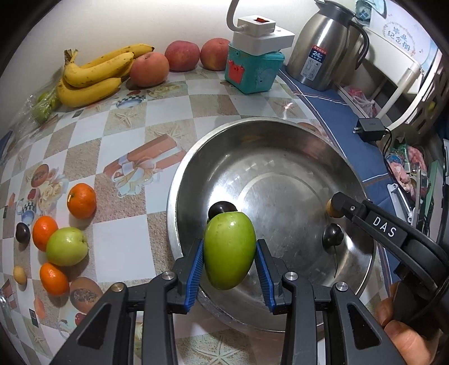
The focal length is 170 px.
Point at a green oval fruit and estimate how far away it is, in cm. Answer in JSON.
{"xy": [229, 249], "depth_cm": 9.8}
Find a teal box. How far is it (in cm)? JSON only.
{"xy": [252, 70], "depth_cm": 21.5}
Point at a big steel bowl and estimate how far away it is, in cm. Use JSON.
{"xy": [196, 157], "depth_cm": 15.5}
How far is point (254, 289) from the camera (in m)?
0.14
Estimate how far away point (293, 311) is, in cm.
5.2
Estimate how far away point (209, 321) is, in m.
0.12
